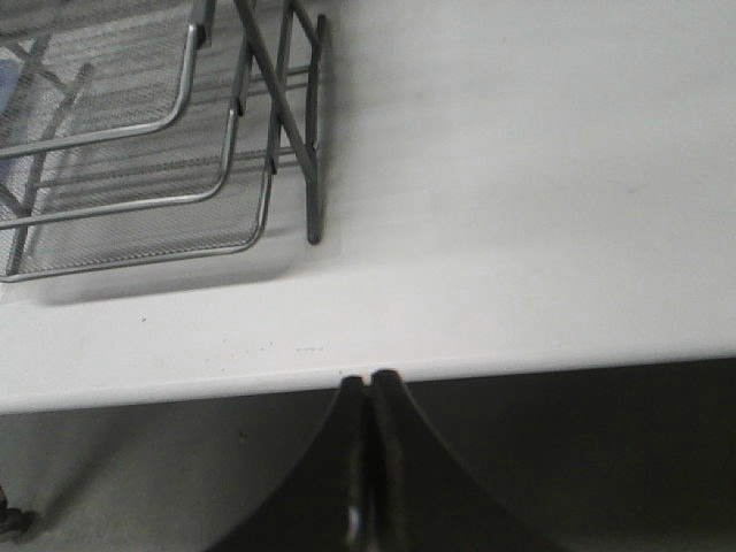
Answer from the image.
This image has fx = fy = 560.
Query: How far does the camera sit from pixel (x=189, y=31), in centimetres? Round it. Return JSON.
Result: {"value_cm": 32}
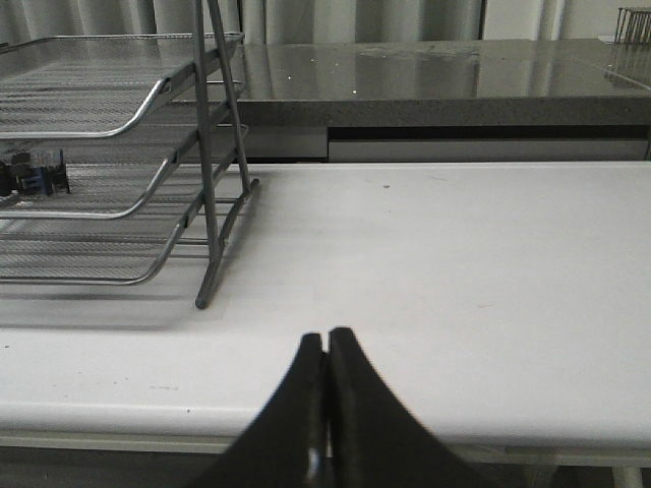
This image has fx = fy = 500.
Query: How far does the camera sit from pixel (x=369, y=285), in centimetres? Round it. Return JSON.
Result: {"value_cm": 47}
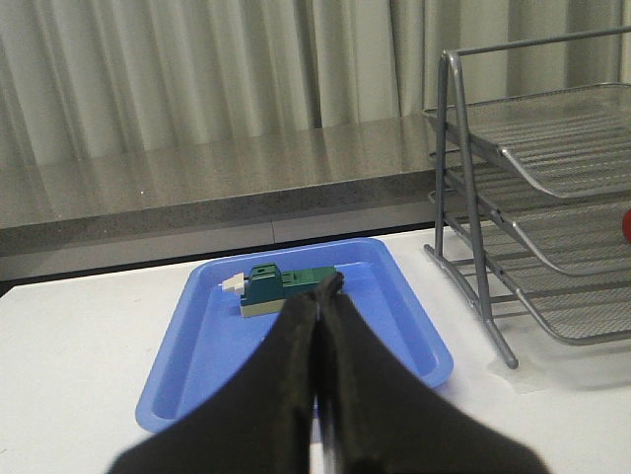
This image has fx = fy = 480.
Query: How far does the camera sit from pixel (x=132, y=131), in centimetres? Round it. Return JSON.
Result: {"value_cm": 124}
